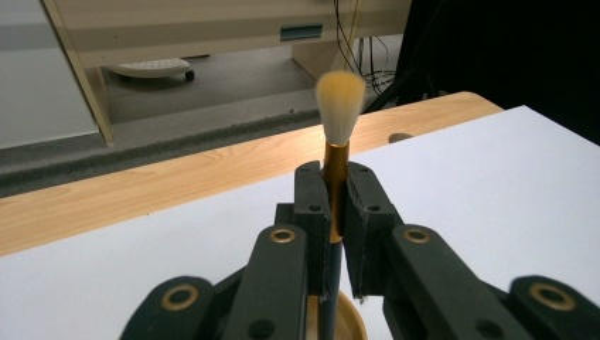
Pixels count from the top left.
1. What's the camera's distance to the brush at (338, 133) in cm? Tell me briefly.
The camera is 9.0 cm from the brush at (338, 133).
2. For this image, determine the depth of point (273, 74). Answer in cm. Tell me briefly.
It's 184.8 cm away.
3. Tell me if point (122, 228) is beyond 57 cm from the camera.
No
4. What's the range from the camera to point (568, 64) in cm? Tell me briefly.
That's 100.4 cm.
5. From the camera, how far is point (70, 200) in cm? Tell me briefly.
It's about 31.5 cm away.
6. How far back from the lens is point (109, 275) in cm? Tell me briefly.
Somewhere near 24.3 cm.
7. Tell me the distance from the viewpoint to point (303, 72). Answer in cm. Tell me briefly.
Roughly 190.5 cm.
